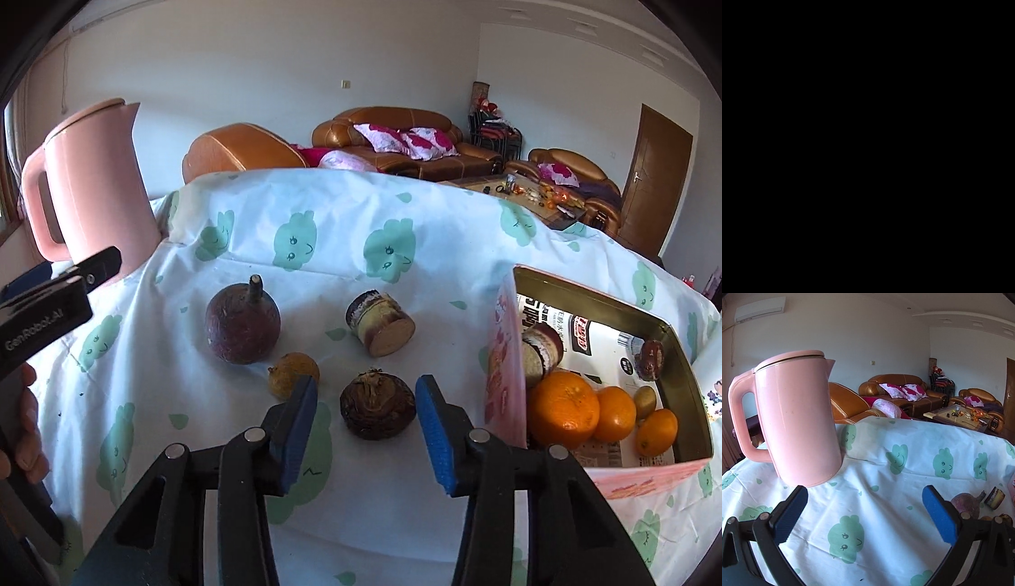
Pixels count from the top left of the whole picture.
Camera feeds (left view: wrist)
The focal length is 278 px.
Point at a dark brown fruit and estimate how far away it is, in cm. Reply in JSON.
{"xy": [377, 406], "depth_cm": 12.8}
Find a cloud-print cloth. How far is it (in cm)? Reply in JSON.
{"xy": [316, 243], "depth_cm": 24.7}
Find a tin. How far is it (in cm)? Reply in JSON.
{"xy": [505, 356], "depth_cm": 13.7}
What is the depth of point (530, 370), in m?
0.133
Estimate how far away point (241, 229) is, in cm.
25.9
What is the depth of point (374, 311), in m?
0.163
